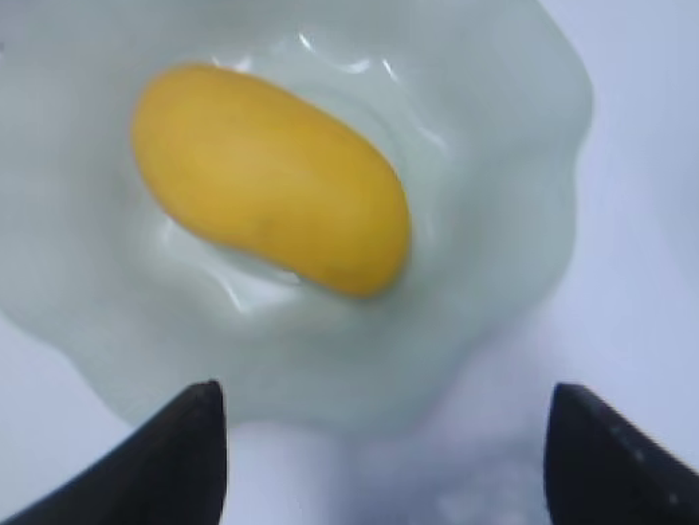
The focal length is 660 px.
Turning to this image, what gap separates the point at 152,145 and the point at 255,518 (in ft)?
0.47

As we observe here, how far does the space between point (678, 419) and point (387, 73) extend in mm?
183

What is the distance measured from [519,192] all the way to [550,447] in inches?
5.33

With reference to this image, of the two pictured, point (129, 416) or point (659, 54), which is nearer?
point (129, 416)

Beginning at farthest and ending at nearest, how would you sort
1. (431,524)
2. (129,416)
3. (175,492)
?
(431,524) > (129,416) > (175,492)

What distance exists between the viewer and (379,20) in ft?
0.89

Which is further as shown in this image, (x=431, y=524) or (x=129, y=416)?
(x=431, y=524)

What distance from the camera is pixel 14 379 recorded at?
0.866 feet

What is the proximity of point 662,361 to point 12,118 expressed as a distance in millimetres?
261

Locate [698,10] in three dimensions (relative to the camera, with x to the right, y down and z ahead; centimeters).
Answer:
(15.5, -11.2, 28.9)

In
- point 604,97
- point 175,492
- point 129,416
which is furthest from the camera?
point 604,97

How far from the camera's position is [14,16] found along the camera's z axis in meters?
0.27

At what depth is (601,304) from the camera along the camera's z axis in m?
0.27

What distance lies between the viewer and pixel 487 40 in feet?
0.80

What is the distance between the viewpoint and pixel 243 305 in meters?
0.26

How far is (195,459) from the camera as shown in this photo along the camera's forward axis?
0.338 feet

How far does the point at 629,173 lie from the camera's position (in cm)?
27.5

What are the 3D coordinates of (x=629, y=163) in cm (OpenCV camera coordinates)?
(11.9, -4.2, 27.6)

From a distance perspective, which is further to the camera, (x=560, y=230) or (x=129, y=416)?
(x=560, y=230)

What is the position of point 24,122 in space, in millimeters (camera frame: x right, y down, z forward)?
(-116, -50, 242)

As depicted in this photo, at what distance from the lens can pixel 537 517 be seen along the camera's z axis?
0.826 feet
